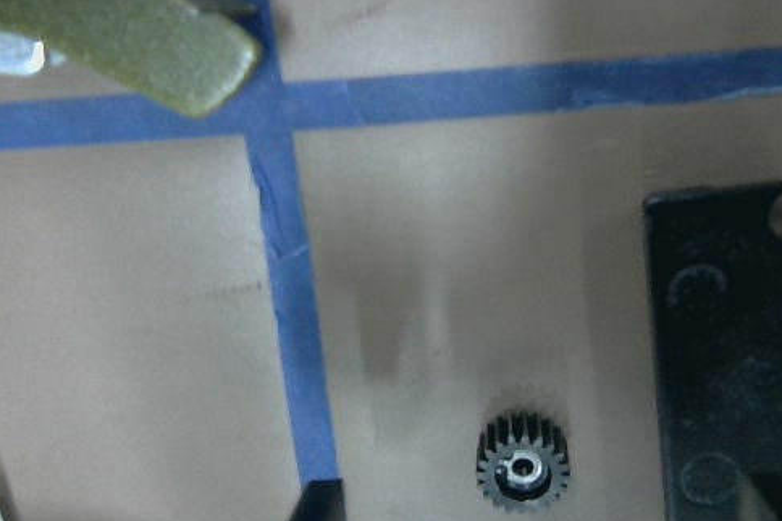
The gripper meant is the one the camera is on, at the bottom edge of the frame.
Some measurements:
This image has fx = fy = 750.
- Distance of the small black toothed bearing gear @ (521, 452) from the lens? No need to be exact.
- Estimated at 172 millimetres.
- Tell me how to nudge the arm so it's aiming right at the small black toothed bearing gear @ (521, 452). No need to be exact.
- Shift 3 millimetres left and 6 millimetres up.
